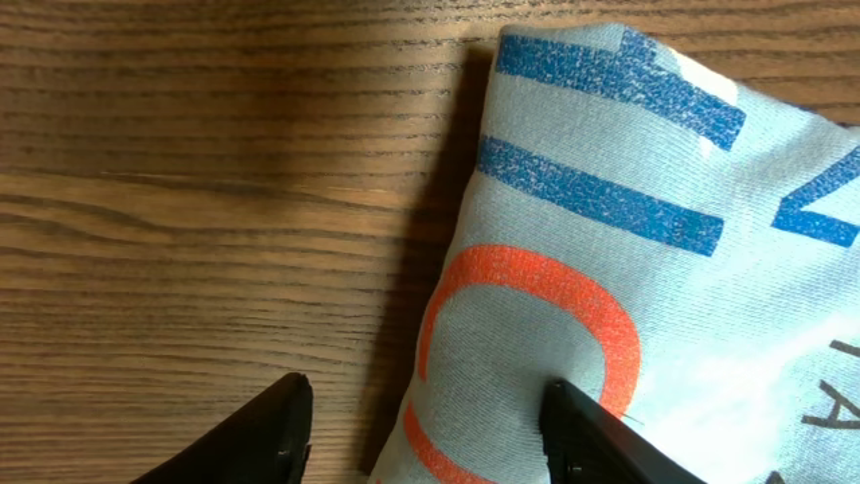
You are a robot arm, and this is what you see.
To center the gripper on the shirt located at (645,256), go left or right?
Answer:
Right.
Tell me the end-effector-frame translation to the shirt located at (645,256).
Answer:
49 mm right; 26 mm up; 17 mm forward.
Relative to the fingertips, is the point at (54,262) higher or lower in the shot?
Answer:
Higher.
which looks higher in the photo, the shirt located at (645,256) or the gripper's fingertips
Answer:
The shirt located at (645,256).
